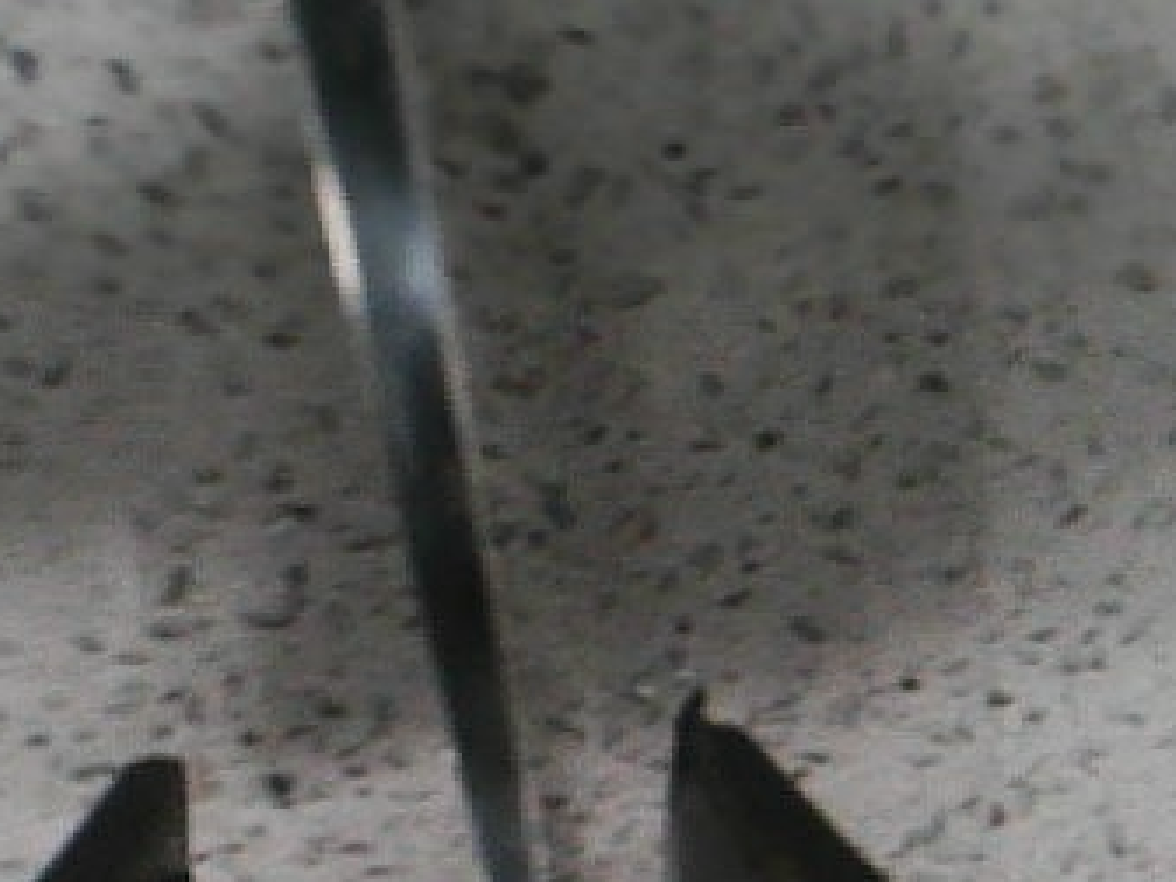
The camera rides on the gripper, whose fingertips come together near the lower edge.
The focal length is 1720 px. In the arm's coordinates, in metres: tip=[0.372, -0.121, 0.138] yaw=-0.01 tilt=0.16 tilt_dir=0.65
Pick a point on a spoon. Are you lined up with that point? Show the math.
Spoon: at (411, 358)
Going straight down, the gripper lands at: (401, 699)
Offset right in the image ≈ 0.002 m
Offset up in the image ≈ 0.030 m
Image right, in the arm's axes = (cos(yaw), sin(yaw)) = (cos(-0.01), sin(-0.01)) = (1.000, -0.010)
Image up, in the arm's axes = (-sin(yaw), cos(yaw)) = (0.010, 1.000)
Move = offset right * image right + offset up * image up = 0.002 * (1.000, -0.010) + 0.030 * (0.010, 1.000) = (0.002, 0.030) m
Goal = tip + move = (0.372, -0.121) + (0.002, 0.030) = (0.374, -0.091) m
Distance to move = sqrt(0.002^2 + 0.030^2) = 0.030 m
Lined up (within 0.02 m)? 0.030 >= 0.02, so no
